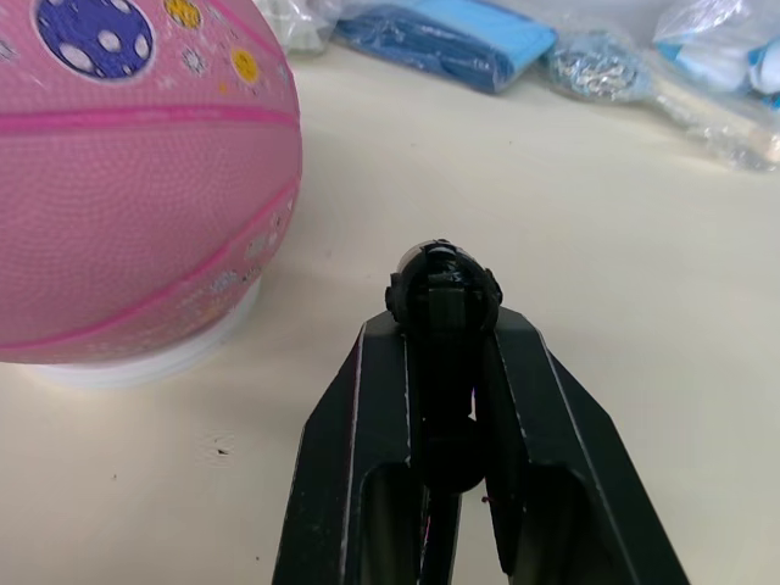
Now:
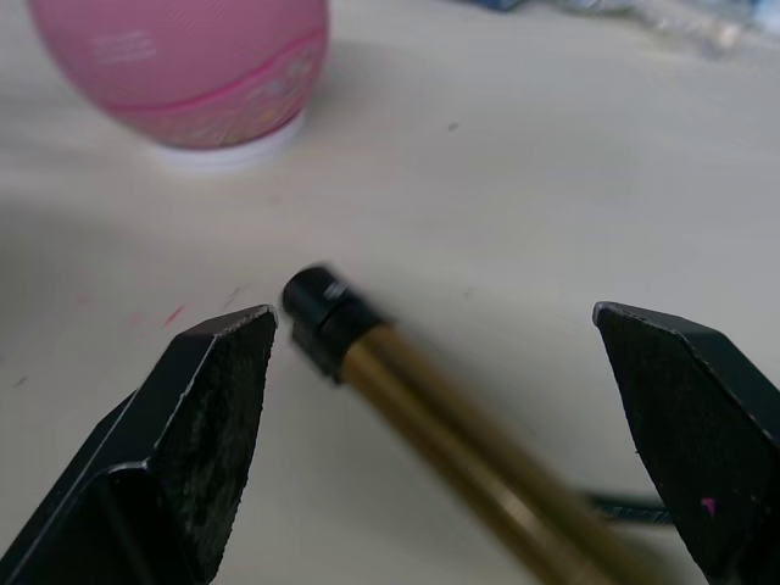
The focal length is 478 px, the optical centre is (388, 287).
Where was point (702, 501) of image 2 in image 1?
on the gripper
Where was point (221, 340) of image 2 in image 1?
on the gripper
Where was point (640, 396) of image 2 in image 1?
on the gripper
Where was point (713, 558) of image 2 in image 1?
on the gripper
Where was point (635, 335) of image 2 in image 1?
on the gripper
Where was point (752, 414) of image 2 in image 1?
on the gripper
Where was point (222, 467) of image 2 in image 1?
on the gripper
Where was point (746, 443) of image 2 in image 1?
on the gripper
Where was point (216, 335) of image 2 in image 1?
on the gripper
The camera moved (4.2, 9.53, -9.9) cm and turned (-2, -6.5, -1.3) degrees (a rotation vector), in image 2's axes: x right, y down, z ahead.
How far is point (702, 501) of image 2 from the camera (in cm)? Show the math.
Same point in image 1: it moves with the camera, so can't triangulate
Estimated depth ≈ 6.8 cm
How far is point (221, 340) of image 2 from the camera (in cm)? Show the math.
Same point in image 1: it moves with the camera, so can't triangulate
Estimated depth ≈ 7.3 cm
